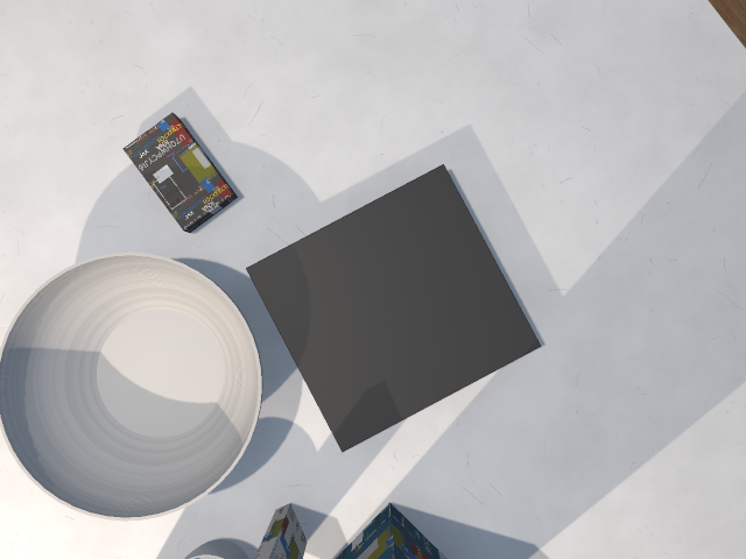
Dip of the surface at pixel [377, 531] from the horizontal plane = 90 deg
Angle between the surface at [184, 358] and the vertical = 90 deg
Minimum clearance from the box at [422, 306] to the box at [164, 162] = 6 cm
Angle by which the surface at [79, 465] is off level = 53 deg
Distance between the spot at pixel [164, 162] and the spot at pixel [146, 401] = 20 cm
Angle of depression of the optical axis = 89 deg
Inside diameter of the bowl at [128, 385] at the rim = 19 cm
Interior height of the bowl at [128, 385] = 6 cm
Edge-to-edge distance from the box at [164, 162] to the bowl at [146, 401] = 4 cm
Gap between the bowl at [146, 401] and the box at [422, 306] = 2 cm
